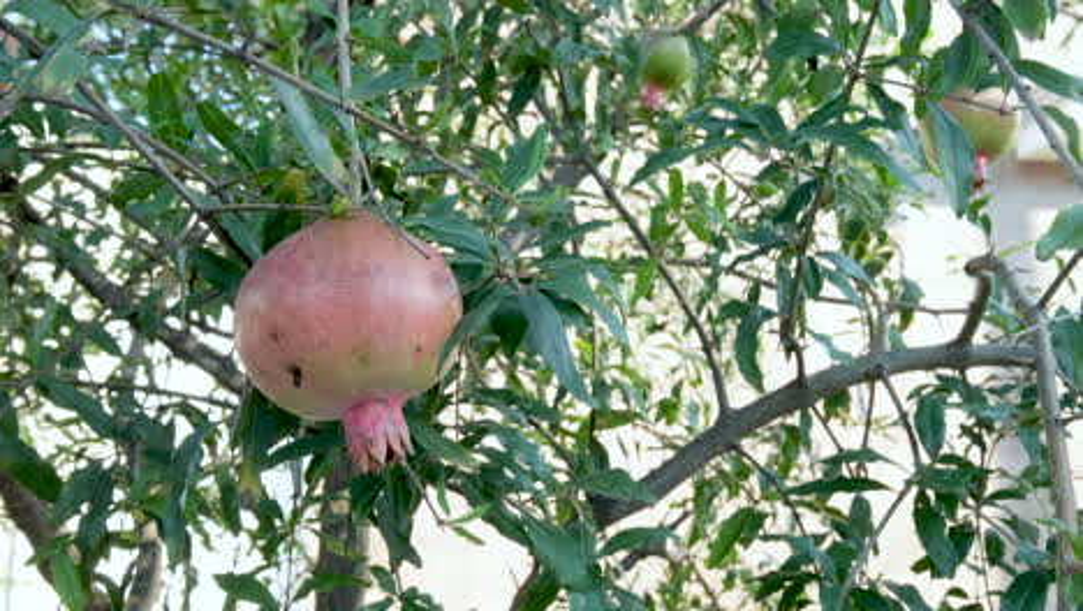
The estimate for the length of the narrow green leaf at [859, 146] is 0.05 m.
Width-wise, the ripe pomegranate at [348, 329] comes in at 0.08 m.
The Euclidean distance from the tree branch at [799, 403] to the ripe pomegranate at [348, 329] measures 0.45 m.
